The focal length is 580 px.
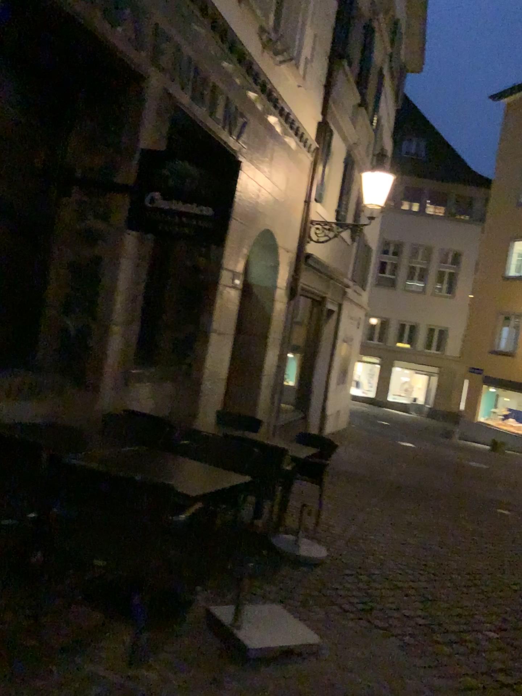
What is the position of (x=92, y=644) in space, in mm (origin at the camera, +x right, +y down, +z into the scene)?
(-716, 1298, 2461)

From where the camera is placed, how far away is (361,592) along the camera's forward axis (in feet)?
12.1

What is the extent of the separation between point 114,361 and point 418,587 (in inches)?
108

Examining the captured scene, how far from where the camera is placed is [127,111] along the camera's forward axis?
434 cm

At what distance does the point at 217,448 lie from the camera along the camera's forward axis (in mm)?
4203

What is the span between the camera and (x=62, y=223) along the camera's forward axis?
4426 millimetres

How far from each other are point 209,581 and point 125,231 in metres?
2.61

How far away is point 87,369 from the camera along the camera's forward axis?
4.45 meters

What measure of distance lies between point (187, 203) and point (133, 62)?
3.54 ft

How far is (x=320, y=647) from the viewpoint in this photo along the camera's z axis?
286cm

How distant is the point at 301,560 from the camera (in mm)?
4152

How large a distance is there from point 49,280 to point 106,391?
3.15ft

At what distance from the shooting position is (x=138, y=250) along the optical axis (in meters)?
4.66

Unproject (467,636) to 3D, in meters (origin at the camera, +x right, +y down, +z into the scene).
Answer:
(1.18, 1.69, 3.28)

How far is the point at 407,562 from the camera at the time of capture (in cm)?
448

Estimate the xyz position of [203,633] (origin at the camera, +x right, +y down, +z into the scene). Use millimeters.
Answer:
(-271, 1416, 2783)
